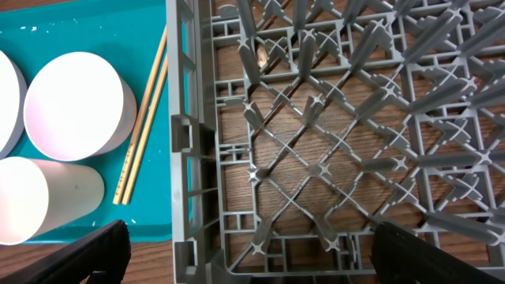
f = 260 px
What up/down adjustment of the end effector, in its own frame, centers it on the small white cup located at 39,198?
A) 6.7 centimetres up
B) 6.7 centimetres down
B

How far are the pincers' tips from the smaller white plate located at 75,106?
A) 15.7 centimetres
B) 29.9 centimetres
B

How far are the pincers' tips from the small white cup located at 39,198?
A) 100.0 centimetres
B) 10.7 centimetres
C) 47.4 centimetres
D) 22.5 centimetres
D

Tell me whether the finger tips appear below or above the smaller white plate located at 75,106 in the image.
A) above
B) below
B

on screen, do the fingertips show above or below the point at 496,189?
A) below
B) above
A

